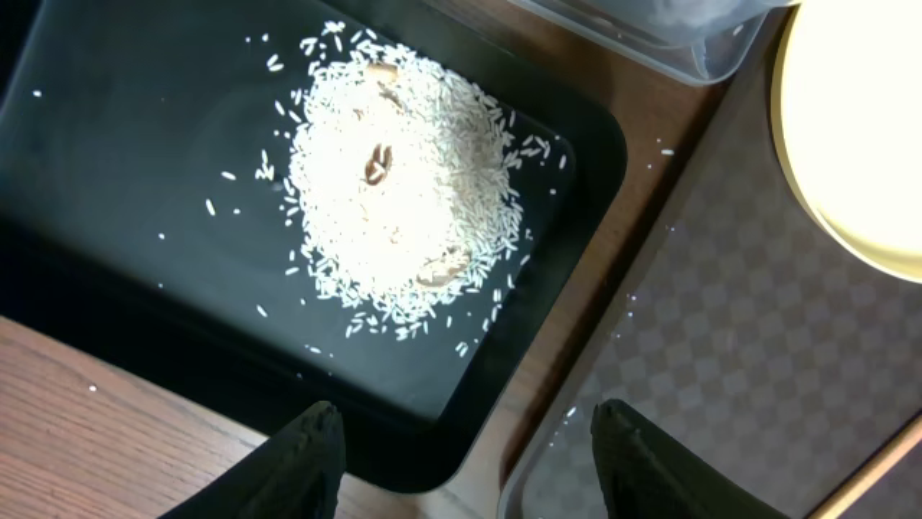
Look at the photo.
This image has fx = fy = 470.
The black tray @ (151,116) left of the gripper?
yes
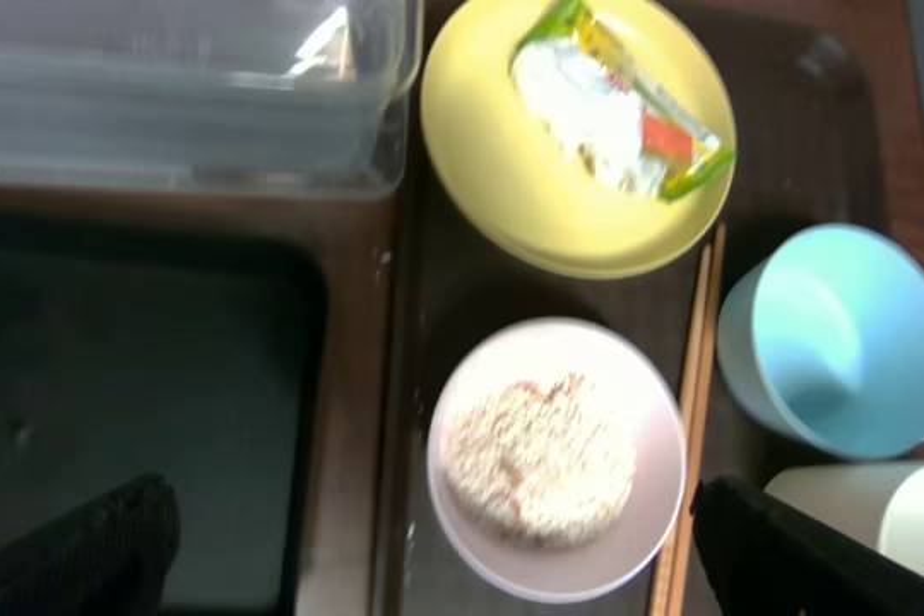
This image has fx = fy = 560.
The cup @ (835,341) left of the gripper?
no
